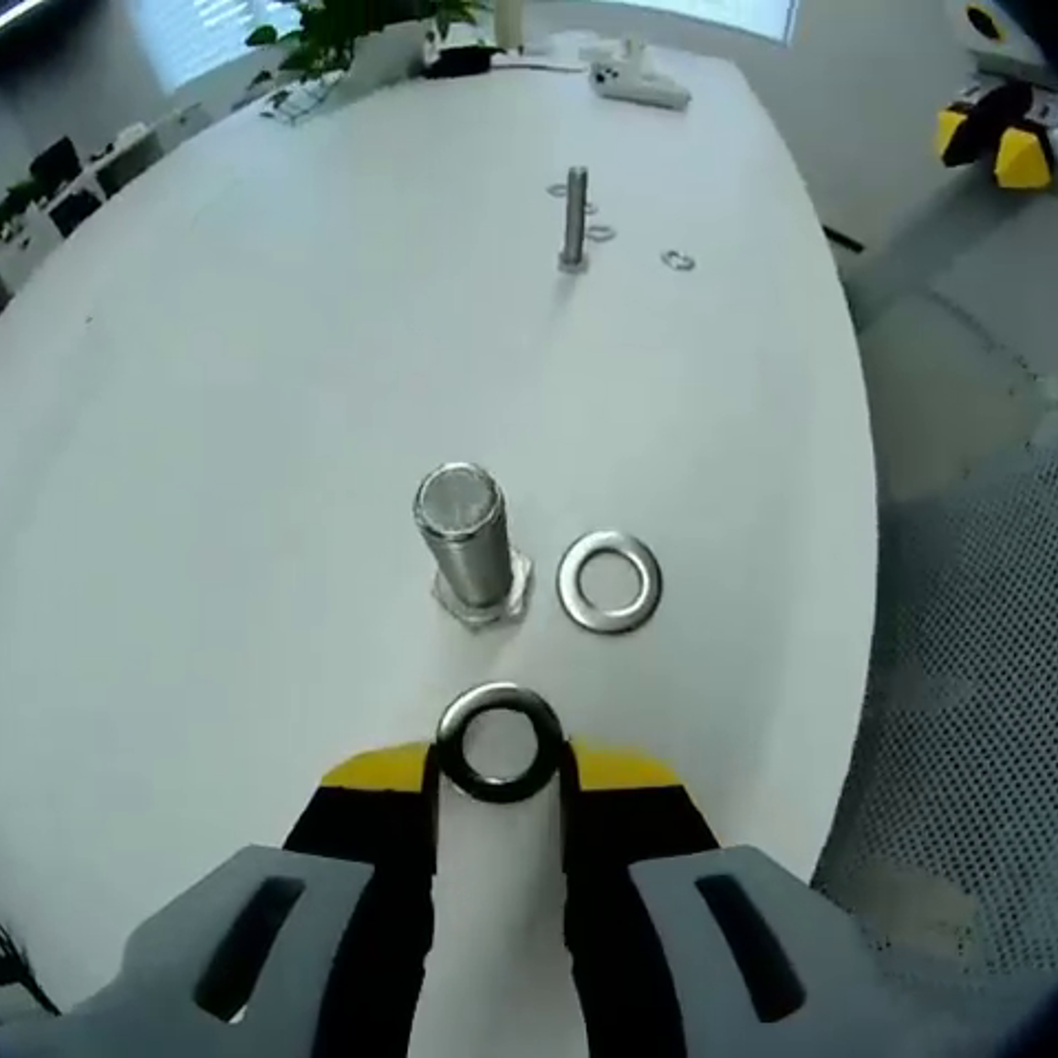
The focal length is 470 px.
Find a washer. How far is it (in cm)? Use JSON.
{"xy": [607, 541], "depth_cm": 16.8}
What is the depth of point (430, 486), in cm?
10.3
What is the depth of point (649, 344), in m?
0.205
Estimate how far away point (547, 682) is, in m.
0.151
